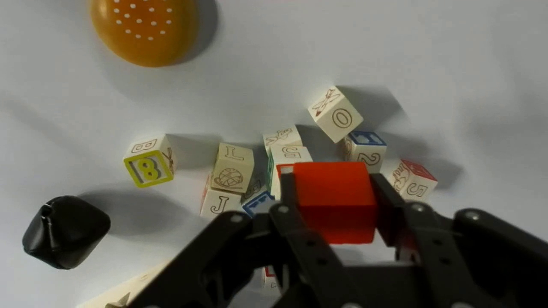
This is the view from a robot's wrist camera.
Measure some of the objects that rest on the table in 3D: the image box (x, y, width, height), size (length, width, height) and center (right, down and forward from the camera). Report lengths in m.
1. black plastic object: [22, 195, 88, 75], [0.052, 0.042, 0.055], [-0.179, 0.061, 0.278] m

